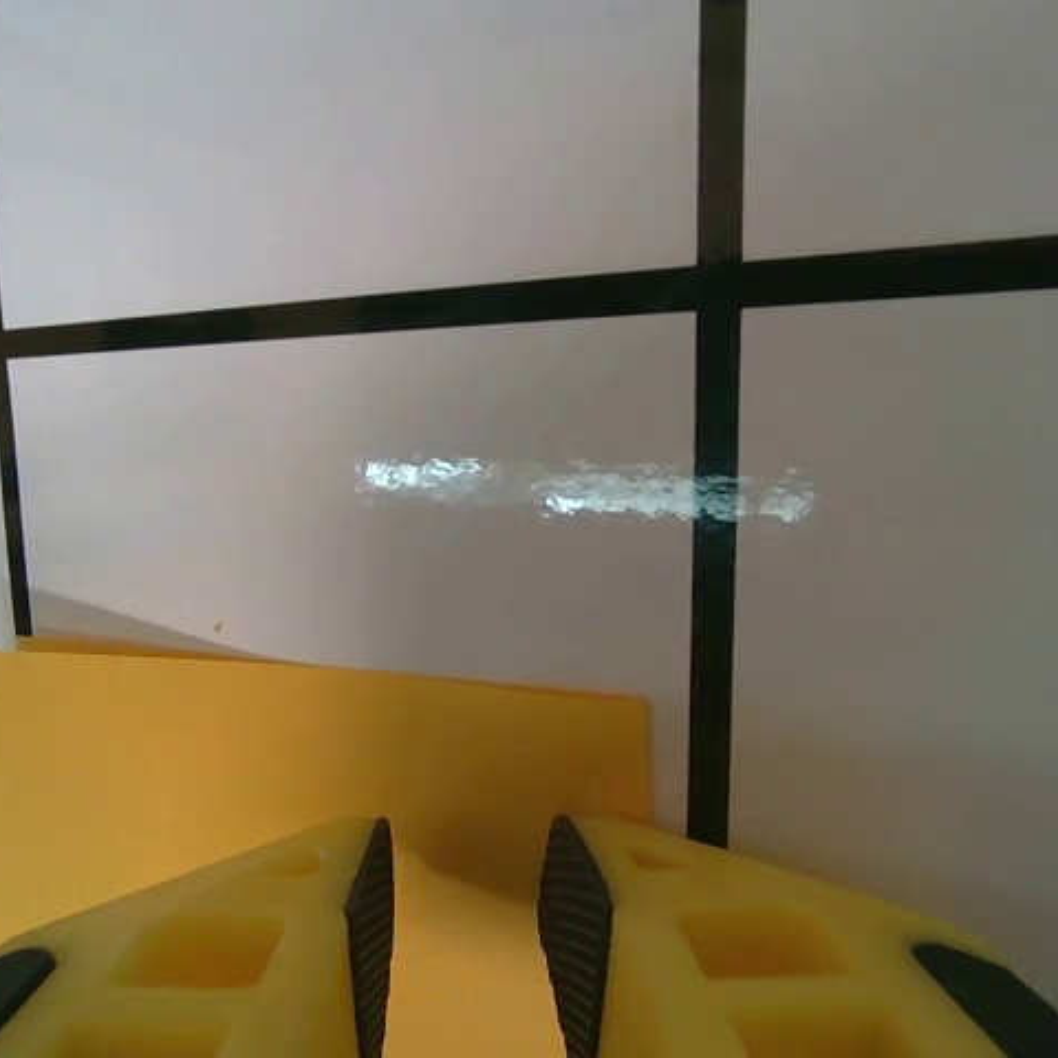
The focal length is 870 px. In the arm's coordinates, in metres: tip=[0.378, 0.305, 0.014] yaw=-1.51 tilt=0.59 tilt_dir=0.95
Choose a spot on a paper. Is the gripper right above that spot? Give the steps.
Paper: at (111, 772)
Where the gripper would land: (493, 846)
Offset right in the image ~ -0.058 m
Offset up in the image ~ 0.001 m
Image right, in the arm's axes = (cos(yaw), sin(yaw)) = (cos(-1.51), sin(-1.51)) = (0.061, -0.998)
Image up, in the arm's axes = (-sin(yaw), cos(yaw)) = (0.998, 0.061)
Move = offset right * image right + offset up * image up = -0.058 * (0.061, -0.998) + 0.001 * (0.998, 0.061) = (-0.003, 0.058) m
Goal = tip + move = (0.378, 0.305) + (-0.003, 0.058) = (0.375, 0.363) m
Distance to move = sqrt((-0.003)**2 + 0.058**2) = 0.058 m
Lined up (within 0.02 m)? 0.058 >= 0.02, so no
